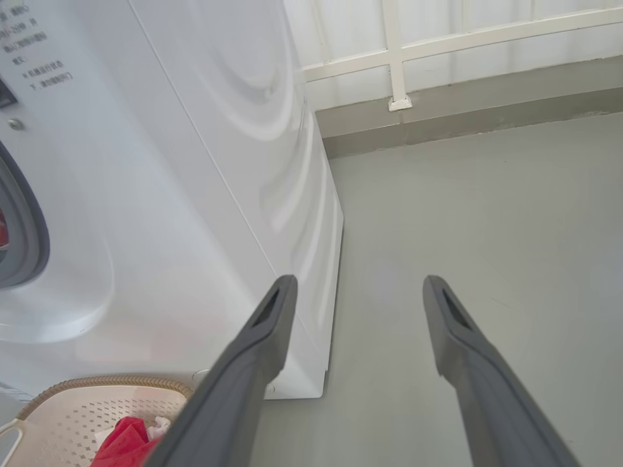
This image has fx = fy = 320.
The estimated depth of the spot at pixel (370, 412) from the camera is 0.422 m.
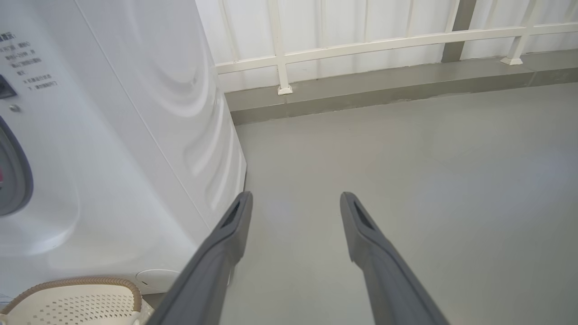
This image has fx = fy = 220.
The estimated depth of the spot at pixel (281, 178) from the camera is 0.701 m.
